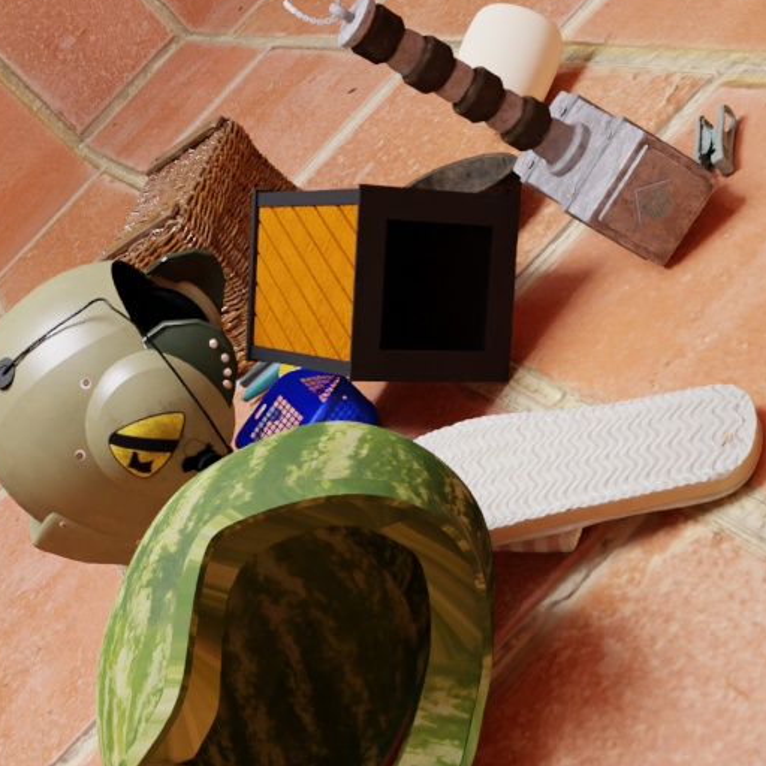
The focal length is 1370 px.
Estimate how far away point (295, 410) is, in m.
1.133
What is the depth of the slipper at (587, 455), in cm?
86.8
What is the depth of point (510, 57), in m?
1.305
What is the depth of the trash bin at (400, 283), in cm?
107.7
